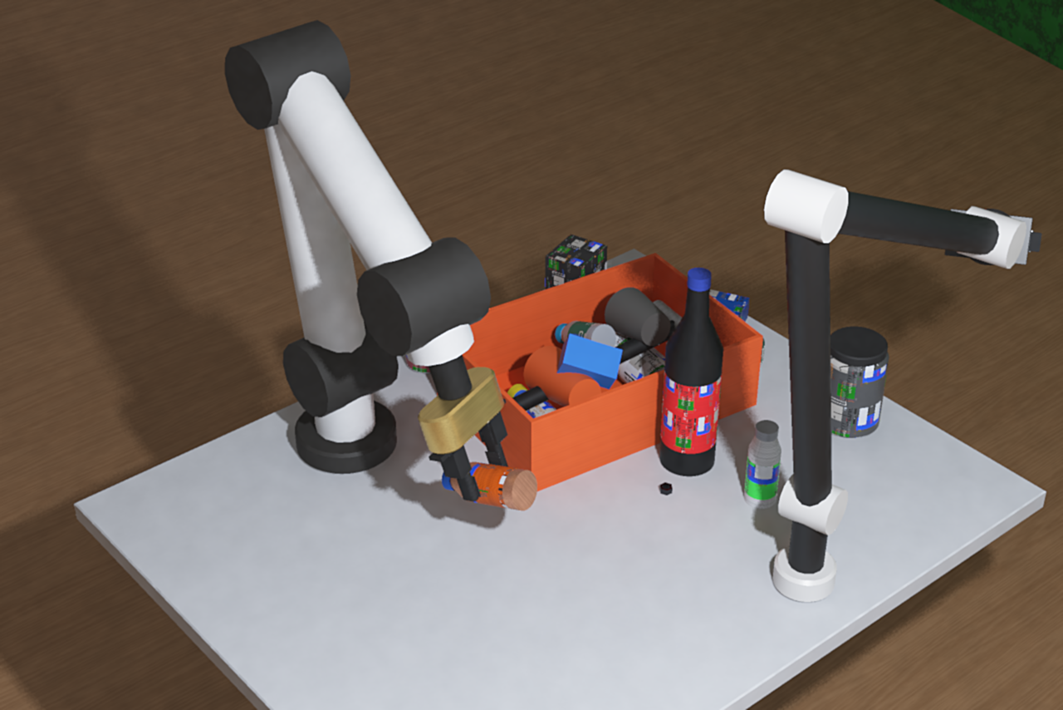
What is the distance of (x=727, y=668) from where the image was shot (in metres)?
2.02

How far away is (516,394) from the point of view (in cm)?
240.5

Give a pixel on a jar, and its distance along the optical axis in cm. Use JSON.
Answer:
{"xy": [857, 380], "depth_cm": 231.6}

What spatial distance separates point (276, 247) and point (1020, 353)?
1717mm

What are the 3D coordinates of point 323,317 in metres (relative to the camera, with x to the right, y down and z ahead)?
(-0.271, -0.049, 2.214)

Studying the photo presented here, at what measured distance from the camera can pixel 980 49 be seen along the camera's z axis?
16.205ft

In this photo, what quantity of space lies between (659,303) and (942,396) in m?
1.29

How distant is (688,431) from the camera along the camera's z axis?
2.27m

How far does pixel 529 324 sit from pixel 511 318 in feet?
0.12

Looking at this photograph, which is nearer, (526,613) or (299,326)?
(526,613)

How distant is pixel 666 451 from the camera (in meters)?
2.31

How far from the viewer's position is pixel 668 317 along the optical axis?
2.44 metres

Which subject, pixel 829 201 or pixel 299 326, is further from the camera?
pixel 299 326

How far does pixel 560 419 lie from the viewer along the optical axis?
7.342 ft

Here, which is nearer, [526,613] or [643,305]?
[526,613]

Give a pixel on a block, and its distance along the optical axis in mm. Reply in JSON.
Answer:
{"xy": [590, 360], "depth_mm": 2311}

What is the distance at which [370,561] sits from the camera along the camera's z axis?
2170mm

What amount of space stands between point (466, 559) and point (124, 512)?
1.518 feet

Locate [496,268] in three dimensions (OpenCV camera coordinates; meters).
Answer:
(-0.082, -0.200, 3.957)
